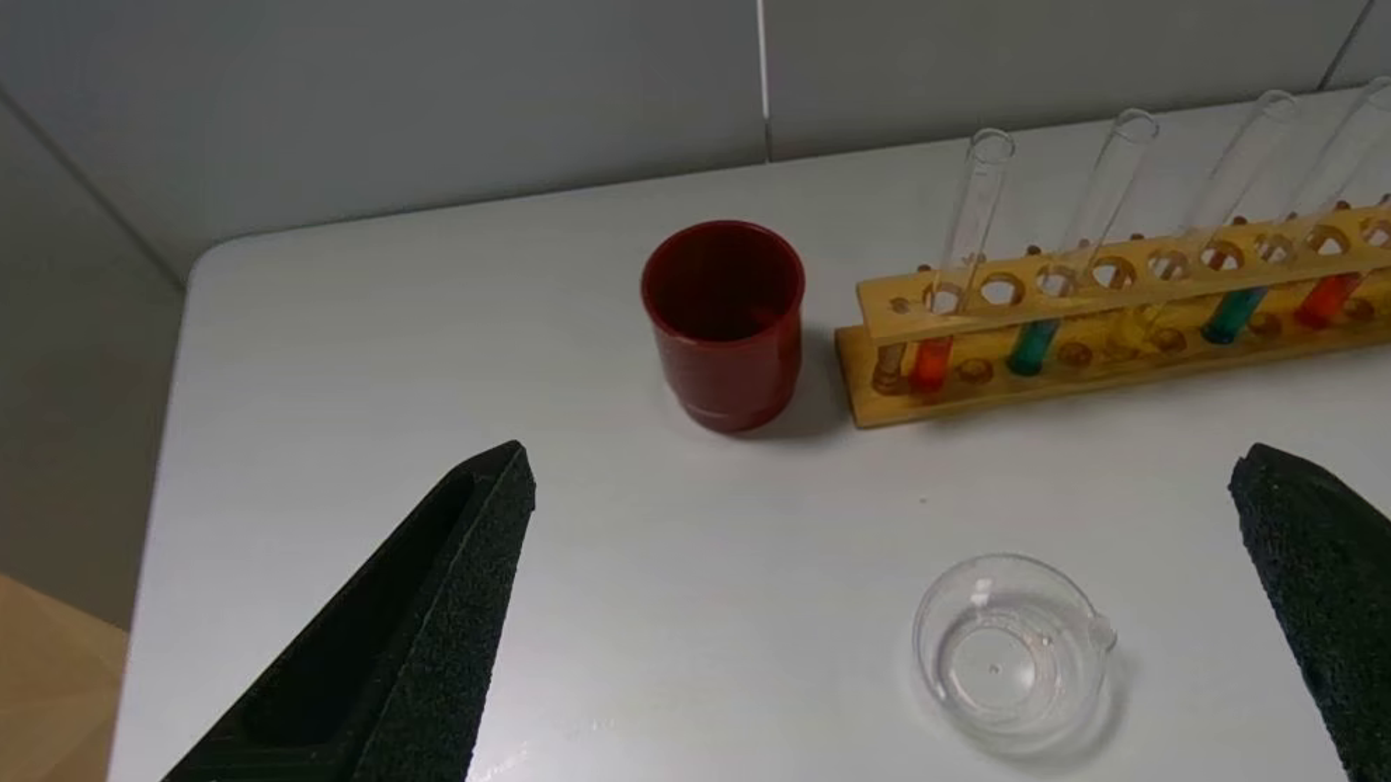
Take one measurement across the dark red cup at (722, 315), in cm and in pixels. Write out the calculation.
Physical size: about 11.1 cm
Edge pixels: (722, 221), (722, 431)
Size in pixels = 431 - 221 = 210 px
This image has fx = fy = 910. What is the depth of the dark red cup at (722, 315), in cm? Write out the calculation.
Distance from the camera = focal length * physical size / size in pixels = 910 * 11.1 / 210 = 48.1 cm
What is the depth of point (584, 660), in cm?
45.2
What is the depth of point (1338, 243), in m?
0.46
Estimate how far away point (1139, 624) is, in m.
0.46
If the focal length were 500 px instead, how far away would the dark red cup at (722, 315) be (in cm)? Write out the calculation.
Distance from the camera = focal length * physical size / size in pixels = 500 * 11.1 / 210 = 26.4 cm
